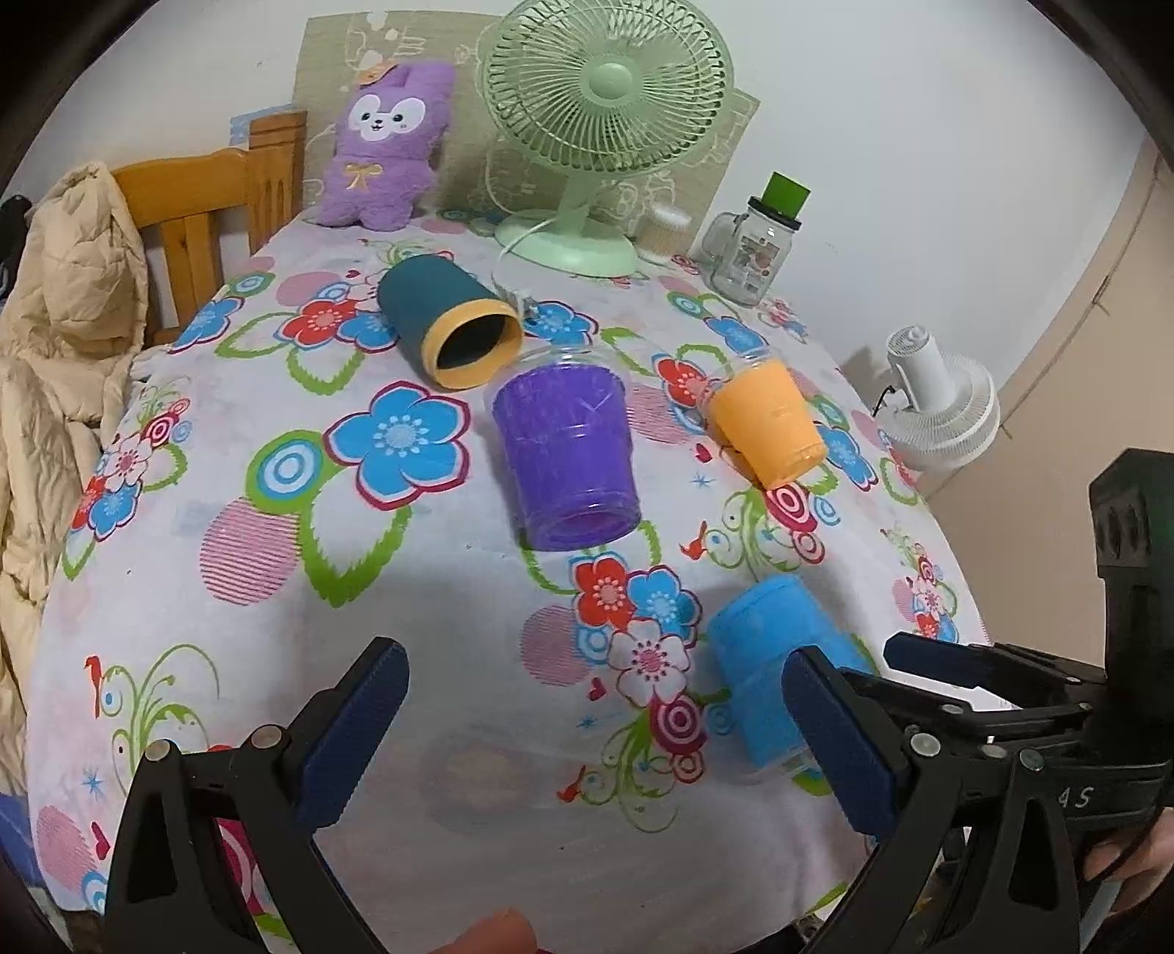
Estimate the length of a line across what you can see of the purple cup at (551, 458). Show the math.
Real span ~ 5.8 cm
Edge pixels: (509, 470), (631, 438)
Apparent span = sqrt((631 - 509)**2 + (470 - 438)**2) = 126 px
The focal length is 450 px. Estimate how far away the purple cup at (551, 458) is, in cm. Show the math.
Depth = focal length * real span / apparent span = 450 * 5.8 / 126 = 20.7 cm
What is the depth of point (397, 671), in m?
0.103
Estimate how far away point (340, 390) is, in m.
0.243
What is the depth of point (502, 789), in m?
0.150
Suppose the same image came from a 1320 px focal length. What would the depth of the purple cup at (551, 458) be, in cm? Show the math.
Depth = focal length * real span / apparent span = 1320 * 5.8 / 126 = 60.8 cm
